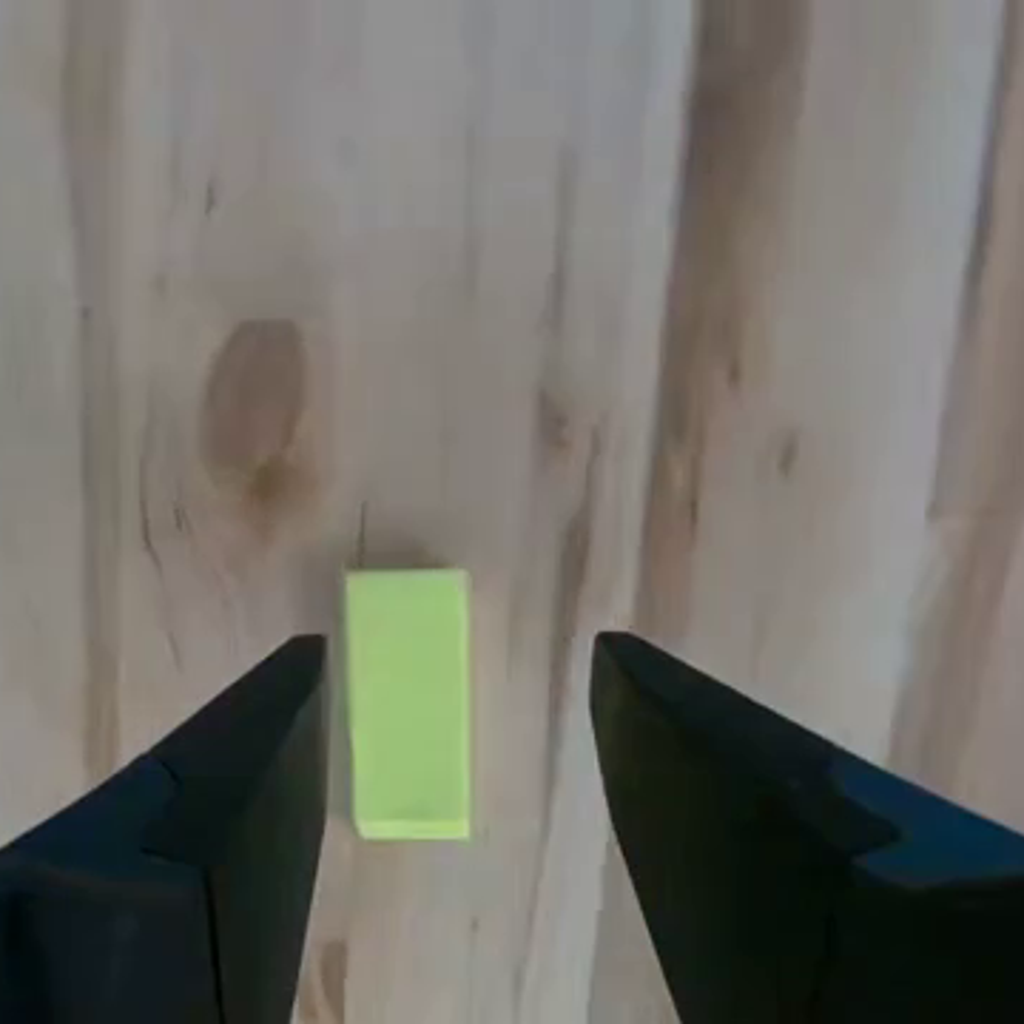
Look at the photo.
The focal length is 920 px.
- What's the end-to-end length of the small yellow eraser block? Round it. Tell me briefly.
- About 2 inches.
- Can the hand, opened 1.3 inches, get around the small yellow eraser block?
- Yes.
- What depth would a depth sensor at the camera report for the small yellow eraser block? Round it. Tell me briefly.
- Close to 6 inches.
